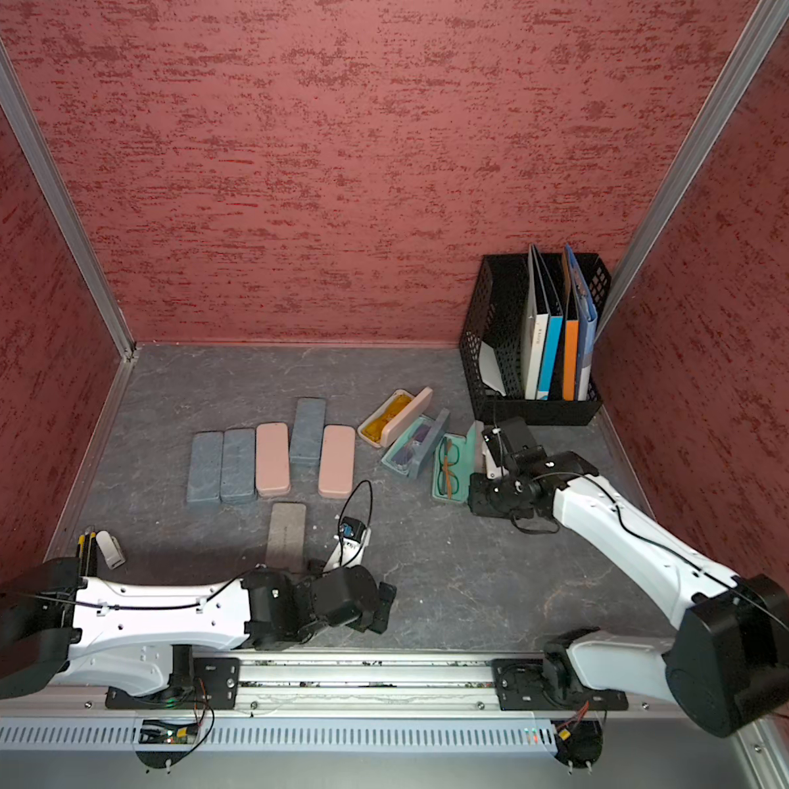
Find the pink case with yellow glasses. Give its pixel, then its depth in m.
(396, 415), 0.993 m
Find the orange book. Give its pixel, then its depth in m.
(570, 333), 0.893 m
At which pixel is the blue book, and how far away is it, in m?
(588, 324), 0.859 m
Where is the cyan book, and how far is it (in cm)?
(550, 369), 96.4 cm
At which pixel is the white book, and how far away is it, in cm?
(534, 333), 89.7 cm
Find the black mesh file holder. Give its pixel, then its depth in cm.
(491, 346), 121.5 cm
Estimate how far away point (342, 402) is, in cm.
112.0
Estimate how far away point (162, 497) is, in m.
0.961
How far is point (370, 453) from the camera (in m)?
1.032
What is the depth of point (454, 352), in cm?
123.0
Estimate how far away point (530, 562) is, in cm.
88.9
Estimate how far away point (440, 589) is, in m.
0.853
